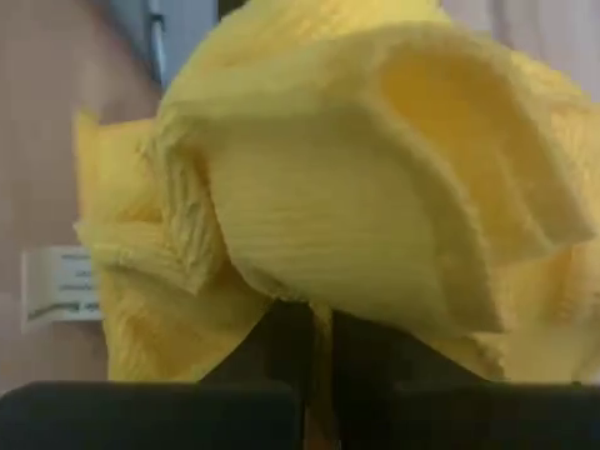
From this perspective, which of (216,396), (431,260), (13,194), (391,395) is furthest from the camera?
(13,194)

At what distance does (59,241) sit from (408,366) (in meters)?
0.097

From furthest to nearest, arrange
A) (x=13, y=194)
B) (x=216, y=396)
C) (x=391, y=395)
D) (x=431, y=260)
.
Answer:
(x=13, y=194)
(x=431, y=260)
(x=391, y=395)
(x=216, y=396)

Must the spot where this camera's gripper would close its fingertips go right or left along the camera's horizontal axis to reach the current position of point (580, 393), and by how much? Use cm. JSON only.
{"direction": "right", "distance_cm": 2.1}

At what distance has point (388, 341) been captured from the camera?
72mm

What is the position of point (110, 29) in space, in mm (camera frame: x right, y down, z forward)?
(-56, -58, 117)

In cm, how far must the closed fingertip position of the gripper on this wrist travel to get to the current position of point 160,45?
8.7

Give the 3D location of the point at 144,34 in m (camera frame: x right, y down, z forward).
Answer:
(-0.047, -0.057, 0.119)

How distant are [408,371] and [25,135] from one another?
0.114m

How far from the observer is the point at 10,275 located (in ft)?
0.340

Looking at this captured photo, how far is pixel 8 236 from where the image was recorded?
4.12 inches

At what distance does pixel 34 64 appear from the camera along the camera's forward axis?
109 mm

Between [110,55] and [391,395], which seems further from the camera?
[110,55]

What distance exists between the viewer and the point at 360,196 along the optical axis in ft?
0.268

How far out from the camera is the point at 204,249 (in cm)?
9.3

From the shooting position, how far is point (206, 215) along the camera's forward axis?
0.298 feet

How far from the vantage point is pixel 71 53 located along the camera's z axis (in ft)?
0.368

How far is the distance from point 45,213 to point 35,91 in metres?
0.034

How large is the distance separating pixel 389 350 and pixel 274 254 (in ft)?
0.102

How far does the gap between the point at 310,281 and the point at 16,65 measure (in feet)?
0.332

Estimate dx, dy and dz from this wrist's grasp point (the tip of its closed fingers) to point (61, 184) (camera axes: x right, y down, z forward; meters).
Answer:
(-0.071, -0.031, 0.001)

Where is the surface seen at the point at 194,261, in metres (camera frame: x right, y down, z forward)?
(-0.025, 0.009, 0.094)

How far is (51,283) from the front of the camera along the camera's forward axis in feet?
0.351

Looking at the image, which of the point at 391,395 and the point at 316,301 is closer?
the point at 391,395

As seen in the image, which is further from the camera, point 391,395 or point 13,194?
point 13,194
